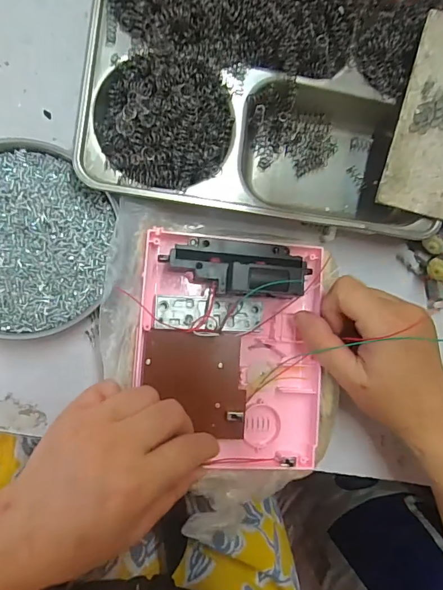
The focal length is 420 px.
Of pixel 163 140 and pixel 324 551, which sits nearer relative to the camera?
pixel 163 140

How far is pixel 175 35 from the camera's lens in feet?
0.935

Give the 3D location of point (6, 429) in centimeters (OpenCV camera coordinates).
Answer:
(-15.5, 9.7, 30.4)

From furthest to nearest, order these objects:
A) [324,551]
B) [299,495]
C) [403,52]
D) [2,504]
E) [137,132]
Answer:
[299,495] > [324,551] > [403,52] > [137,132] > [2,504]

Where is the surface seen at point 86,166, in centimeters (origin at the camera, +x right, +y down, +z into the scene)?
(-9.2, -8.8, 28.7)

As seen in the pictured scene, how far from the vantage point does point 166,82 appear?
28.4 cm

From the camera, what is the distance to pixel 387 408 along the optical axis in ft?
0.925

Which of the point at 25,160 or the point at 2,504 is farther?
the point at 25,160

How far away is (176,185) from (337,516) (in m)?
0.662

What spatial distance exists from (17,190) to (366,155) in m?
0.282

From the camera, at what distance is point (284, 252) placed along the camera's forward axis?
30.1 centimetres

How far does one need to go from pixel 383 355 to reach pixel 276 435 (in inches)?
3.93

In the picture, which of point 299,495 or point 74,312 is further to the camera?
point 299,495

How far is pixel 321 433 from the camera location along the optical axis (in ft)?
1.000

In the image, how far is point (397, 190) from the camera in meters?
0.328

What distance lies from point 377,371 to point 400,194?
0.144 meters

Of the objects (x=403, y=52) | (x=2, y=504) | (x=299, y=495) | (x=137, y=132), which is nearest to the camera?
(x=2, y=504)

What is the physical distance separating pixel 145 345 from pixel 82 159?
134 millimetres

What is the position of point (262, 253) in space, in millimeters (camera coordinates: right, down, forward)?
(29, -30, 299)

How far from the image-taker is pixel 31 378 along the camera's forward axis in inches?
12.20

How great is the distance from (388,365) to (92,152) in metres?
0.244

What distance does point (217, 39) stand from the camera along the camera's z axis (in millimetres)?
293

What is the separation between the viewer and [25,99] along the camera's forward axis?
318 millimetres
